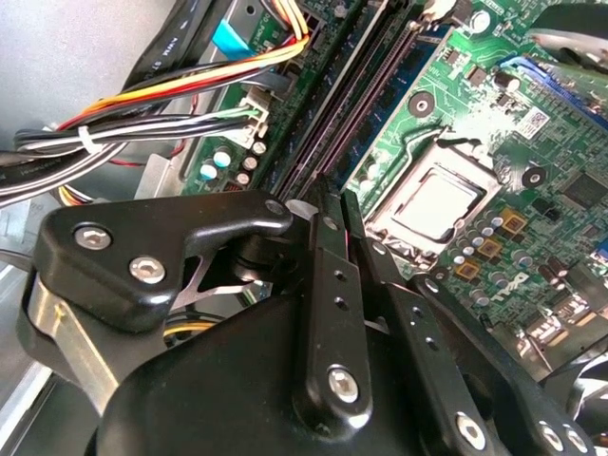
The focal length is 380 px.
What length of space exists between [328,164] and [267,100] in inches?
1.73

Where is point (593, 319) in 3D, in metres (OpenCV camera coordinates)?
(0.182, 0.059, 0.233)

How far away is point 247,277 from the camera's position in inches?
4.52

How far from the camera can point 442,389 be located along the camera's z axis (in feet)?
0.240

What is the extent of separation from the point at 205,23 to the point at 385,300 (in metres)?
0.096

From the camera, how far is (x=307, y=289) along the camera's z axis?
0.092 m

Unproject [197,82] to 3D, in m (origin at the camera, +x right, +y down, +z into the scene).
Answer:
(-0.033, -0.045, 0.117)

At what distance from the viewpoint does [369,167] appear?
0.610 feet

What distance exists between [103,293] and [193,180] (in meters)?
0.130

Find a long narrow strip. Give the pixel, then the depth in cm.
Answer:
(356, 105), 16.6 cm

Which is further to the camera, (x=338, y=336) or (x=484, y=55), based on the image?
(x=484, y=55)

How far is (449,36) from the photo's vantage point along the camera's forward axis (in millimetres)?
143

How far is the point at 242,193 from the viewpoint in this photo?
0.386 ft

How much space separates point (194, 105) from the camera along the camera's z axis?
0.534ft

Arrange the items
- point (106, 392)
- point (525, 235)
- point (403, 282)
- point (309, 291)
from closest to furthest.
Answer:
point (106, 392) → point (309, 291) → point (403, 282) → point (525, 235)

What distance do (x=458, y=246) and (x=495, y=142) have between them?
0.061 meters

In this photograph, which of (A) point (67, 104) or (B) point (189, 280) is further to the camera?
(A) point (67, 104)

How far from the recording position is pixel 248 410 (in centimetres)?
6.1
